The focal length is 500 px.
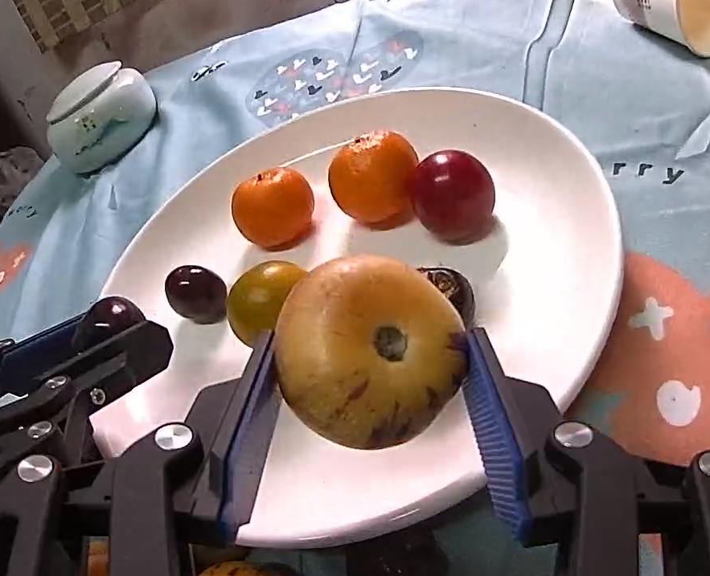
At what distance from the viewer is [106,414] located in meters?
0.195

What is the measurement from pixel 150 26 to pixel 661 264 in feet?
4.123

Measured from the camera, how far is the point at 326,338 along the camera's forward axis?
104 millimetres

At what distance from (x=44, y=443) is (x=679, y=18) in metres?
0.358

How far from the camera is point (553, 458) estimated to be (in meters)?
0.073

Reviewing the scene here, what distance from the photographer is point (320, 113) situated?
300mm

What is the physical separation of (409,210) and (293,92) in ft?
0.720

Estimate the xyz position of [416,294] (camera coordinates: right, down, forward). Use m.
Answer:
(0.014, 0.002, 0.112)

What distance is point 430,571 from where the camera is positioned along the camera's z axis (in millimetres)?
134

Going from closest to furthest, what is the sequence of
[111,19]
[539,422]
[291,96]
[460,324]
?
1. [539,422]
2. [460,324]
3. [291,96]
4. [111,19]

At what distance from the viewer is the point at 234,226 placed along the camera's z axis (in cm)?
29.3

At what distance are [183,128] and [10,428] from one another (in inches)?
15.55

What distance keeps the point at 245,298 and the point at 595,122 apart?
0.673 feet

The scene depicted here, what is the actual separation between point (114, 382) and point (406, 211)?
165 millimetres

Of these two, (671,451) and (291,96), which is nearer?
(671,451)

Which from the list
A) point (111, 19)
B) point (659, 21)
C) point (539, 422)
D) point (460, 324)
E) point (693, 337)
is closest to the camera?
point (539, 422)

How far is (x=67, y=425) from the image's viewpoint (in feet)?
0.349

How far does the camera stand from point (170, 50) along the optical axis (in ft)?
3.573

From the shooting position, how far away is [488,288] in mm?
201

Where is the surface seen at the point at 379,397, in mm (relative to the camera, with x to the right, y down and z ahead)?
(5, 23, 101)

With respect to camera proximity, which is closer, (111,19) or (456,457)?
(456,457)

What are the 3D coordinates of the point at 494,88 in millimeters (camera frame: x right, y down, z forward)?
(90, -127, 292)

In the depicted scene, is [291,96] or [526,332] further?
[291,96]
